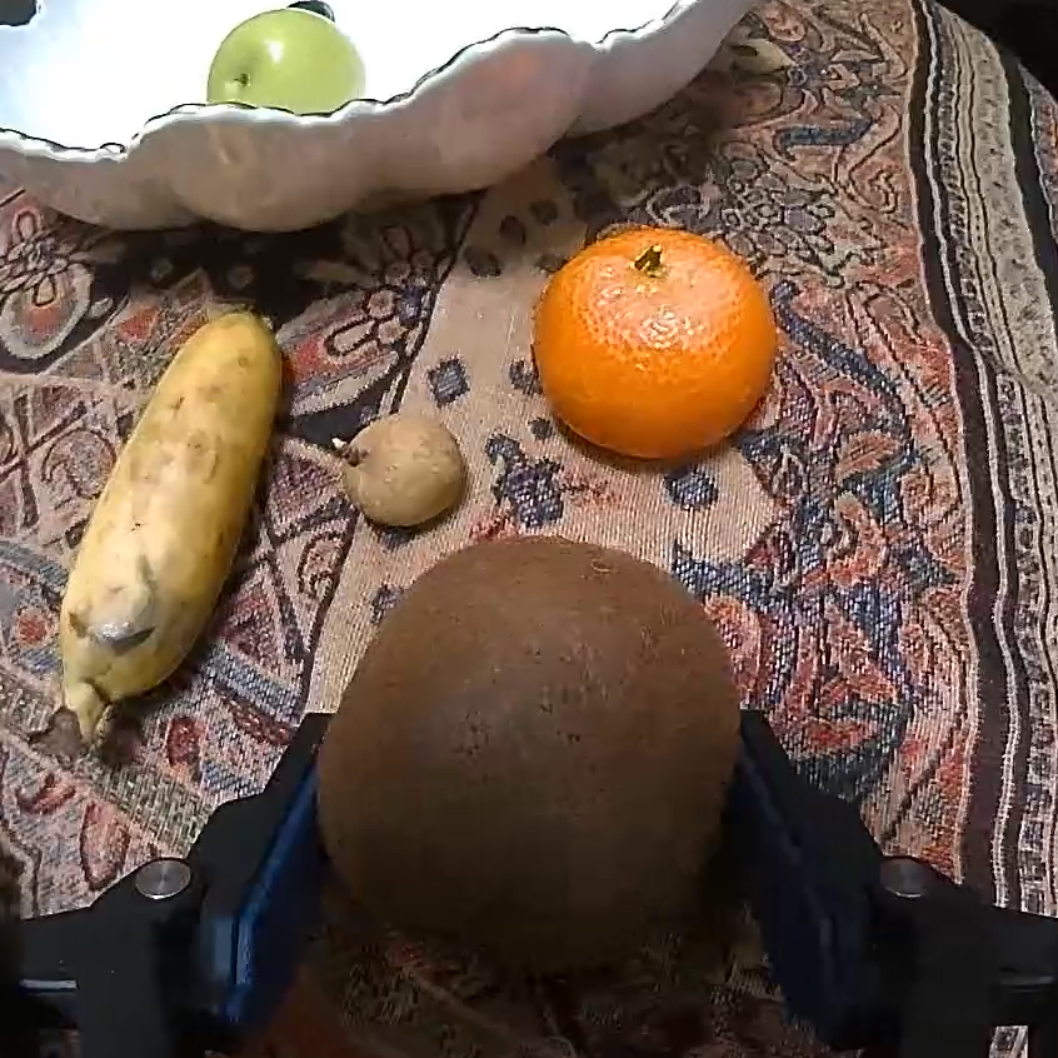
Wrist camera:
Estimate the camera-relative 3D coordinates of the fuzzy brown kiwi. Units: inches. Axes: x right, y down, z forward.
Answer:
0.0, 1.0, 3.3
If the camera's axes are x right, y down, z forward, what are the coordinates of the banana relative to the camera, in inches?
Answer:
-2.7, 0.2, 5.0
